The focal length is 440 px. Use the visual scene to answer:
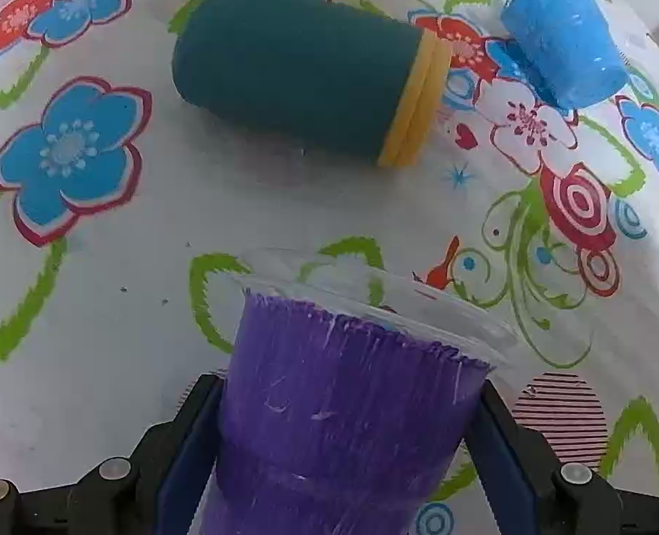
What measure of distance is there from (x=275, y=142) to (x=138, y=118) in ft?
0.23

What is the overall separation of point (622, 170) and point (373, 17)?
185 millimetres

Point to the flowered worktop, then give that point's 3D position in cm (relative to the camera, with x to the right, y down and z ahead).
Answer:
(88, 285), at (-9.5, 0.7, 15.4)

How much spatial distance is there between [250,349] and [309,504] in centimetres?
3.6

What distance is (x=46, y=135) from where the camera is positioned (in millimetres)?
176

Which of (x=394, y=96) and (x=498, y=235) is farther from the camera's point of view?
(x=498, y=235)

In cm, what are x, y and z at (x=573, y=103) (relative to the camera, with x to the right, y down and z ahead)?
(15.3, -10.4, 23.2)

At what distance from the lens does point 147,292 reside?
0.16 meters

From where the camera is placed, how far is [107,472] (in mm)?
73

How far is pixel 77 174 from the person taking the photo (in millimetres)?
171

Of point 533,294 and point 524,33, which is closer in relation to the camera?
point 533,294

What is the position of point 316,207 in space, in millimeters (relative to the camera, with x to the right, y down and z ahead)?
(-5, -25, 182)

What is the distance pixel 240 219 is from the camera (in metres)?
0.17

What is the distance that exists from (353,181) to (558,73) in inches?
5.83

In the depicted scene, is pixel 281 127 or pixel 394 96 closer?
pixel 394 96

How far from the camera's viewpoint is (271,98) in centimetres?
15.9

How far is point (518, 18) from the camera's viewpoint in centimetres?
22.1

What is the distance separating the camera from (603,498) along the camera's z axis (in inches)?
2.48
